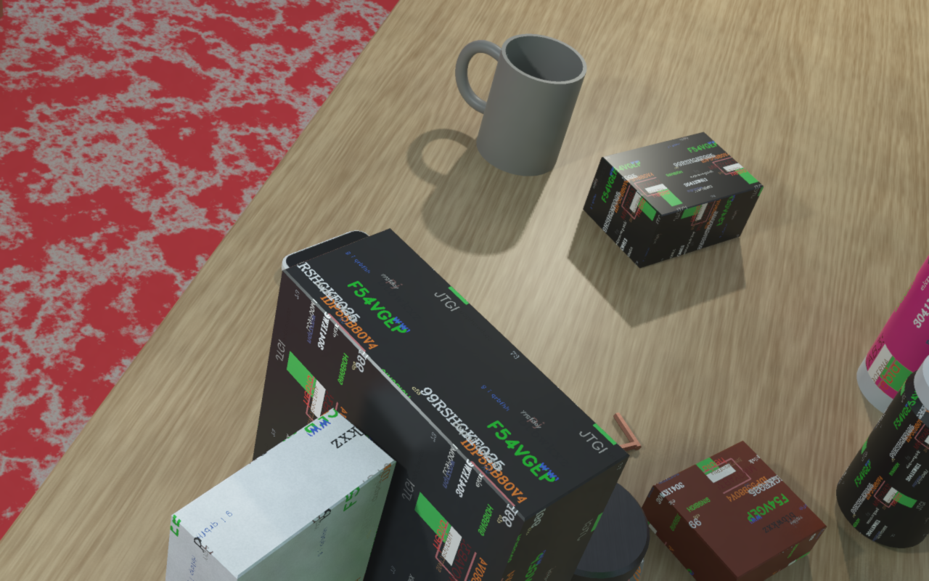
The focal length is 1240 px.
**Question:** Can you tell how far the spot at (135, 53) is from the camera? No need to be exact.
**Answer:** 2215mm

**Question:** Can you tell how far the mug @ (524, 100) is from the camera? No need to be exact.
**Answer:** 925mm

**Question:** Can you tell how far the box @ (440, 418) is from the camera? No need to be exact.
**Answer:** 494mm

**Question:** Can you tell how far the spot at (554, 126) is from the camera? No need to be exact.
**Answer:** 944mm

